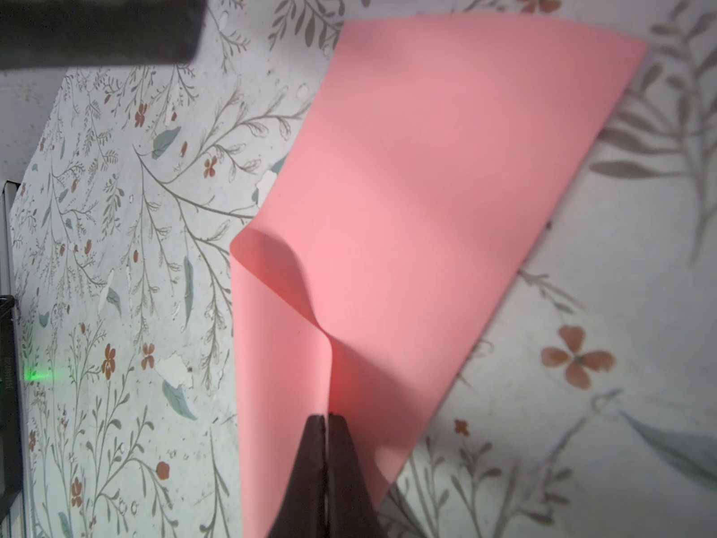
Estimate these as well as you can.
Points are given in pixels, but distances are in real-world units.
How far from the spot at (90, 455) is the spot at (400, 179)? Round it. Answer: 23 cm.
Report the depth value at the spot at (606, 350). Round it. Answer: 7 cm.
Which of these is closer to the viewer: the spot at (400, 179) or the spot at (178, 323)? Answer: The spot at (400, 179).
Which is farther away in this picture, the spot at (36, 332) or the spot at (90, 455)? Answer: The spot at (36, 332).
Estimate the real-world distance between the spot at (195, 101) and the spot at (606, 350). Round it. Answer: 21 cm.
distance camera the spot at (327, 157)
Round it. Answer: 12 cm.
